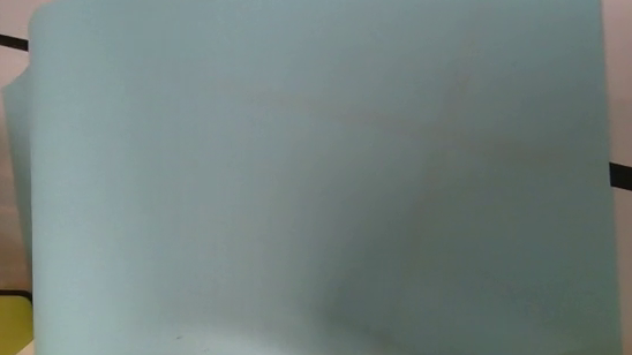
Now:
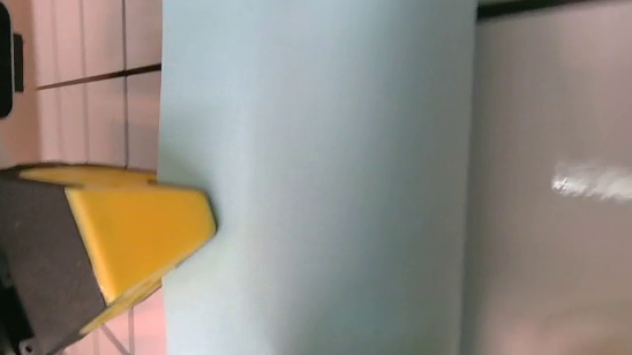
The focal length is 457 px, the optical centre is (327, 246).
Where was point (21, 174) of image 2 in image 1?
out of view
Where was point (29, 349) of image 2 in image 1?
out of view
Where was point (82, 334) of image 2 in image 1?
moved
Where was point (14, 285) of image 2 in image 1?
out of view
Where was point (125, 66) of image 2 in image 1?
out of view
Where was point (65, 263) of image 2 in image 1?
out of view
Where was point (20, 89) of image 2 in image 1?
out of view
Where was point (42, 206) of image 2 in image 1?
out of view
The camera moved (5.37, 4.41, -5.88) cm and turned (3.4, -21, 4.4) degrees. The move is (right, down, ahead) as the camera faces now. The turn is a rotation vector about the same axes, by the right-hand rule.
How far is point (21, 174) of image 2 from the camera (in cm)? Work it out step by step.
Match in image 1: out of view, so can't triangulate
Estimated depth ~ 14.0 cm
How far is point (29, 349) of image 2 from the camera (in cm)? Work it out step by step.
Match in image 1: out of view, so can't triangulate
Estimated depth ~ 15.1 cm
